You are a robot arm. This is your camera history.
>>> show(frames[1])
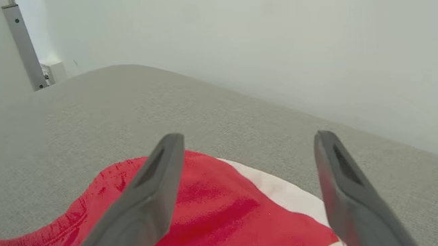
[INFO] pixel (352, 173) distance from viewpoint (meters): 0.089
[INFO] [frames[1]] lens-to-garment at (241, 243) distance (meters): 0.243
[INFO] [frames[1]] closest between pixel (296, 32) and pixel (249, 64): pixel (296, 32)
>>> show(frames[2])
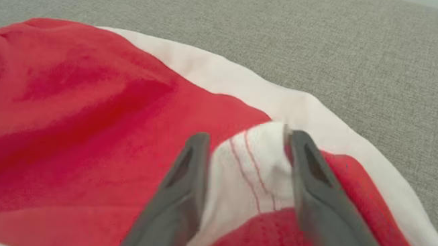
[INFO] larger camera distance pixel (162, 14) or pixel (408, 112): pixel (162, 14)
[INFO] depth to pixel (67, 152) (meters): 0.180
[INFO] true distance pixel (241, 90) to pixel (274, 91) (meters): 0.019
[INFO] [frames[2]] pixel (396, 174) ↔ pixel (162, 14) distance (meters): 0.211
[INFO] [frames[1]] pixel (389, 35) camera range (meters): 0.456
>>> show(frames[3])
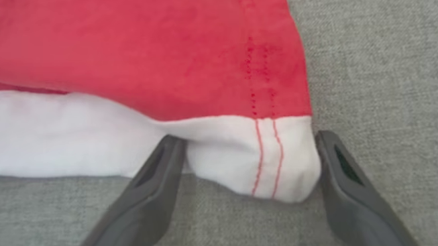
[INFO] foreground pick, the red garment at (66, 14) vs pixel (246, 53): pixel (246, 53)
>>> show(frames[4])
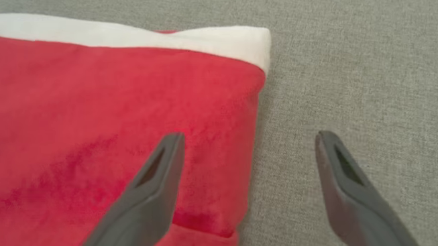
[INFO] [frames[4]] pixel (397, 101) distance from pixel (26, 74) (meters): 0.185
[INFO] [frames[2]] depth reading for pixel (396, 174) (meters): 0.135
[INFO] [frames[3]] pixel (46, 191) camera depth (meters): 0.117
